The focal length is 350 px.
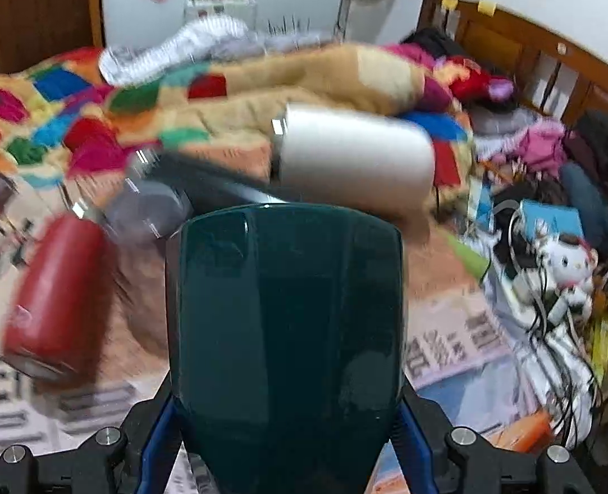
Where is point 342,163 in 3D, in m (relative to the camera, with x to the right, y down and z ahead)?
(0.031, -0.067, 0.269)

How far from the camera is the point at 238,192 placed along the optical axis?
9.15 inches

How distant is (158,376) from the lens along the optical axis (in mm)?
199

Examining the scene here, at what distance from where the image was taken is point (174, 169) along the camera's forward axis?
9.55 inches

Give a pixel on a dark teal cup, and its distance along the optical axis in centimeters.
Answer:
(286,356), 7.2 centimeters

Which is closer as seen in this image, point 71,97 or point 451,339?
point 451,339

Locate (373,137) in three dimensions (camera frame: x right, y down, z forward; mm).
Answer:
(57, -90, 271)

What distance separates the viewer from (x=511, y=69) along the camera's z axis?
1.010 m

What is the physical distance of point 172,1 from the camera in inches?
58.53

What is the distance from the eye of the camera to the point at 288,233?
0.248 ft

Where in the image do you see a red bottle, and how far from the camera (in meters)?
(55, 294), 0.167 meters

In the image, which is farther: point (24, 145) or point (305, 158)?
point (24, 145)

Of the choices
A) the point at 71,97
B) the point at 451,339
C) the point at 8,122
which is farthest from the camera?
the point at 71,97

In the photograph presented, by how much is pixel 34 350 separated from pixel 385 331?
0.604 ft

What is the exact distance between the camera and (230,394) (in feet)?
0.235

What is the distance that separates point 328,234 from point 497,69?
4.219 feet

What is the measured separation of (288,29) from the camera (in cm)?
185.3

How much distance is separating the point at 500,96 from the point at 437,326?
98.3 cm

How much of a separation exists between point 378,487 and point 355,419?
0.144 metres
